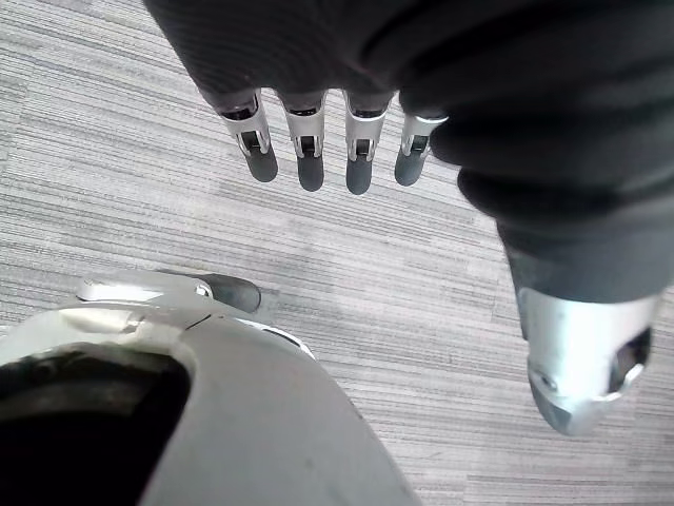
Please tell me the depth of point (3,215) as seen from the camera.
about 457 millimeters
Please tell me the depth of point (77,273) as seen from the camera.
about 484 millimeters
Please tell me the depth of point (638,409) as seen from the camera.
about 814 millimeters
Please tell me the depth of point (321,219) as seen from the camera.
about 572 millimeters
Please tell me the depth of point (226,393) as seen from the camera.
about 98 millimeters
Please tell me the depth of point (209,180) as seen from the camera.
about 521 millimeters
